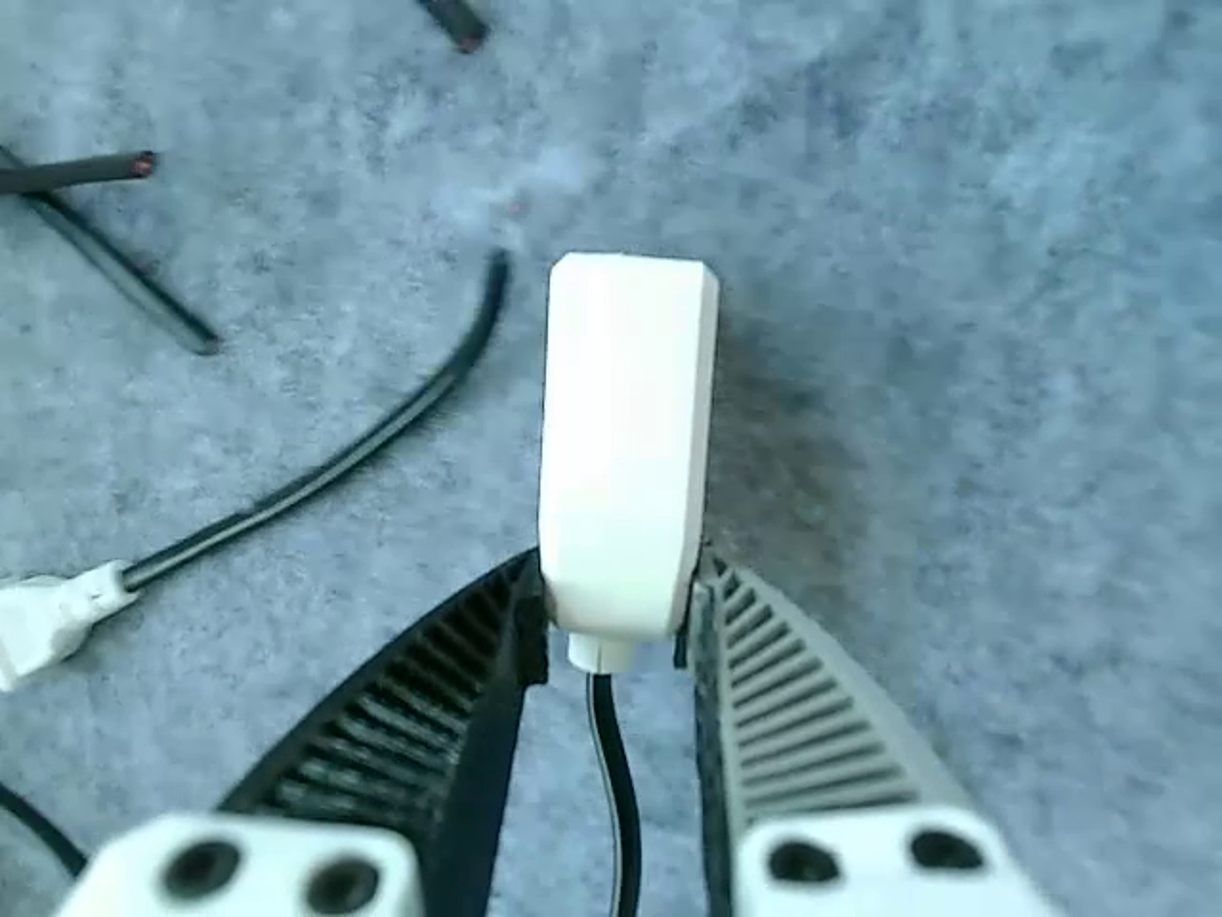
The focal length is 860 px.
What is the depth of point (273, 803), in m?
0.081
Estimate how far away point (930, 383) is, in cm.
12.6
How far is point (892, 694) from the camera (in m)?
0.138
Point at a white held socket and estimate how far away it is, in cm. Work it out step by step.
Pixel: (631, 409)
Opposite edges: (612, 650), (635, 257)
Apparent span = sqrt((635 - 612)^2 + (650 - 257)^2) = 394 px
True span: about 5.4 cm
Depth = focal length * true span / apparent span = 860 * 5.4 / 394 = 11.8 cm
